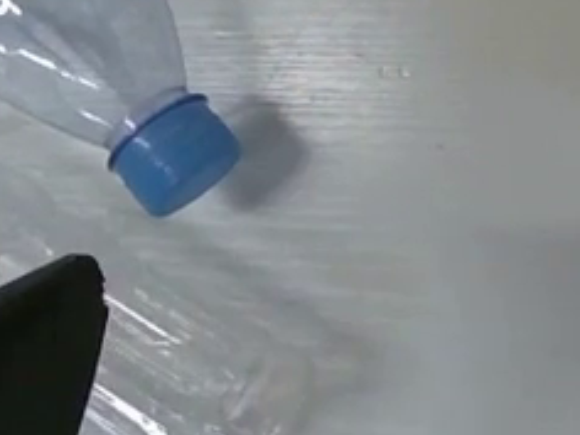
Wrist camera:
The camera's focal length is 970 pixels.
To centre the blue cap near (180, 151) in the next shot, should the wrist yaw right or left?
left
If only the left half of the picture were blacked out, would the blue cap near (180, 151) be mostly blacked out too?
yes
